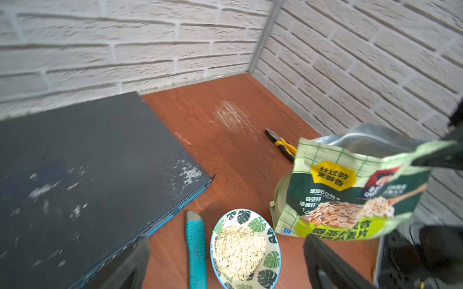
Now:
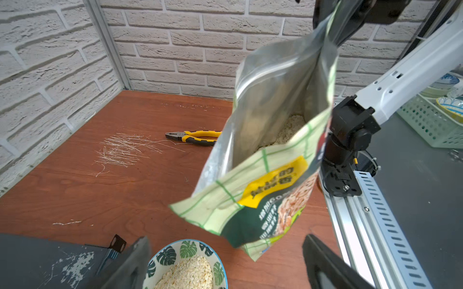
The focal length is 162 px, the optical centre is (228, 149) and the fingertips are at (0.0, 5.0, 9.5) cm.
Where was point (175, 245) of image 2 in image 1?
[252, 214]
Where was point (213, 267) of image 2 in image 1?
[269, 252]
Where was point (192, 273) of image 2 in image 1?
[253, 242]
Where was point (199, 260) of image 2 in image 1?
[261, 239]
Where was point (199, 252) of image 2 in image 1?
[263, 233]
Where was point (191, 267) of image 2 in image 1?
[255, 238]
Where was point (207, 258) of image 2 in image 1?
[268, 243]
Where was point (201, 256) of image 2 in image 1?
[263, 237]
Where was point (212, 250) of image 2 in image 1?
[276, 240]
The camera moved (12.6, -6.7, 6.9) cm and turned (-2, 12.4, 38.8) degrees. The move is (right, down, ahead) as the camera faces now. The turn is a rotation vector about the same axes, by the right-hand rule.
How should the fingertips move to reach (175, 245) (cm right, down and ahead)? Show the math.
Match in image 1: (252, 214)
Lens distortion: small
With the camera's turn undone = (252, 214) rotated by (2, -12.4, -38.8) degrees = (251, 189)
Shift in x = 251 − 175 = 76 px
Pixels from centre = 251 − 228 = 23 px
Depth = (focal length × move right − pixels from centre × move ahead) / shift = (162 × 12.6 − 23 × 6.9) / 76 = (2041.2 − 158.7) / 76 = 1882.5 / 76 = 24.8 cm
Right of the camera ≈ -8.0 cm
Down from the camera ≈ 13.9 cm
From the fingertips = (right, down, depth) − fingertips = (-8.0, 13.9, 24.8) − (0.0, 5.0, 9.5) = (-8.0, 8.9, 15.3) cm
Would closing now pinch that exact spot? no
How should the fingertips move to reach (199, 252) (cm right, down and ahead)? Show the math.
Match in image 1: (263, 233)
Lens distortion: small
With the camera's turn undone = (263, 233) rotated by (2, -12.4, -38.8) degrees = (269, 196)
Shift in x = 269 − 199 = 70 px
Pixels from centre = 269 − 228 = 41 px
Depth = (focal length × move right − pixels from centre × move ahead) / shift = (162 × 12.6 − 41 × 6.9) / 70 = (2041.2 − 282.9) / 70 = 1758.3 / 70 = 25.1 cm
Right of the camera ≈ -4.5 cm
Down from the camera ≈ 15.0 cm
From the fingertips = (right, down, depth) − fingertips = (-4.5, 15.0, 25.1) − (0.0, 5.0, 9.5) = (-4.5, 10.0, 15.6) cm
Would closing now pinch that exact spot? no
